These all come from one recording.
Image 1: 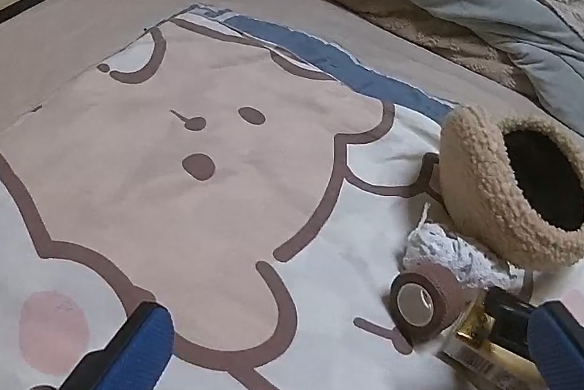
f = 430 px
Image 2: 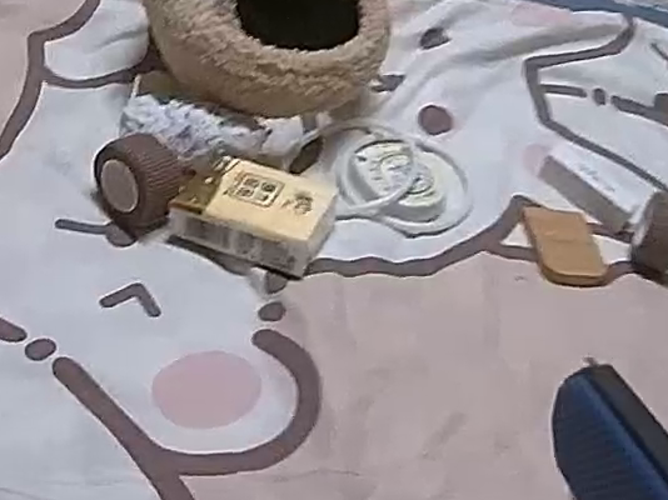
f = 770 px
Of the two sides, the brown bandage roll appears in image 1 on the right.
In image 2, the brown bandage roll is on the left.
